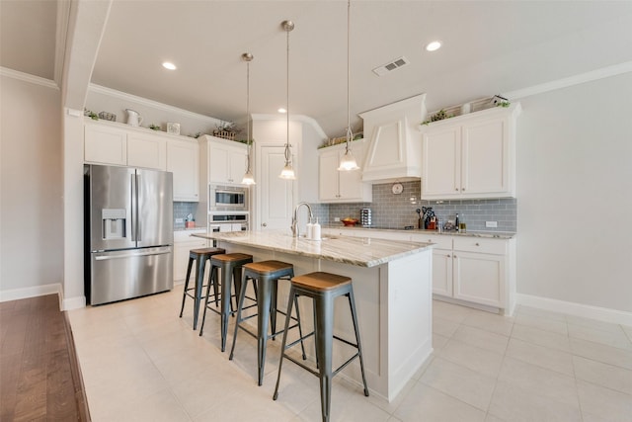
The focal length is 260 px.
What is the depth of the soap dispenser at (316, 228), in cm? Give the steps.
Edges: (316, 219), (317, 240)
Physical size: about 20.5 cm
Size in pixels = sqrt((317 - 316)^2 + (240 - 219)^2) = 21 px
Depth = focal length * physical size / size in pixels = 260 * 20.5 / 21 = 253.8 cm
